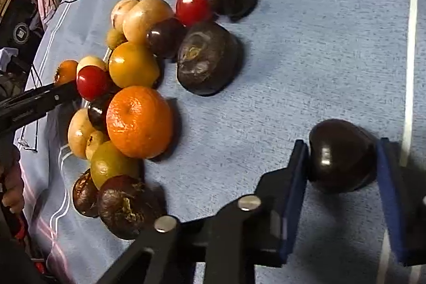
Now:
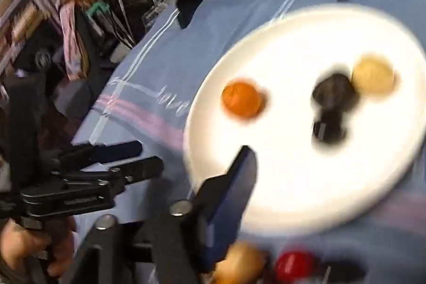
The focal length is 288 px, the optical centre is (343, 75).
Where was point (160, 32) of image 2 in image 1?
out of view
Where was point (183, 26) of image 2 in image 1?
out of view
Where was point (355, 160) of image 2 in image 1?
out of view
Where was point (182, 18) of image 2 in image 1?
out of view
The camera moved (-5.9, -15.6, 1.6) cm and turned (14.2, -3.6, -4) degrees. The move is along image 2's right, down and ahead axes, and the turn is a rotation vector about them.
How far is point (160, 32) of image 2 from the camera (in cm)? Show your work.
Match in image 1: out of view, so can't triangulate
Depth by eye ≈ 51.2 cm
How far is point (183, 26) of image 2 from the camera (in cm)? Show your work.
Match in image 1: out of view, so can't triangulate
Depth by eye ≈ 50.3 cm
